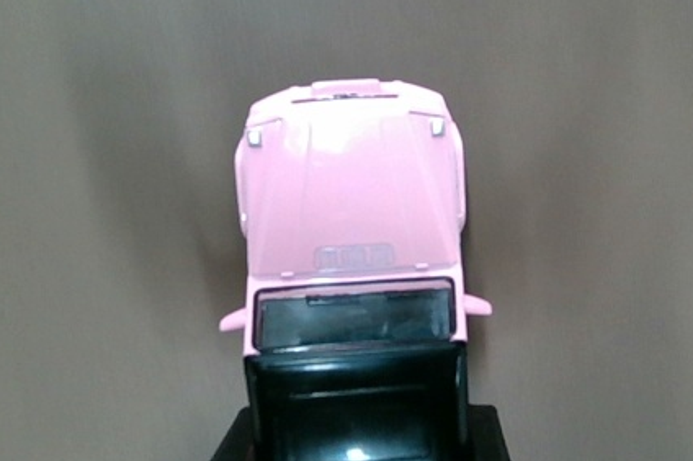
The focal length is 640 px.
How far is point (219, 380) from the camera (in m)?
0.17
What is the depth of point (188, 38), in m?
0.15
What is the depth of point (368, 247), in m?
0.13
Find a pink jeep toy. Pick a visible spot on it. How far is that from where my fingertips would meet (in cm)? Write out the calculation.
Where the fingertips would meet: at (369, 439), depth: about 16.4 cm
Pink jeep toy: at (350, 167), depth: about 13.1 cm
Forward = object depth - fingertip depth = 13.1 - 16.4 = -3.3 cm
Right of the fingertips: about -0.2 cm
Down from the fingertips: about -6.9 cm
Distance = sqrt(forward^2 + right^2 + down^2) = sqrt((-3.3)^2 + (-0.2)^2 + (-6.9)^2) = 7.7 cm
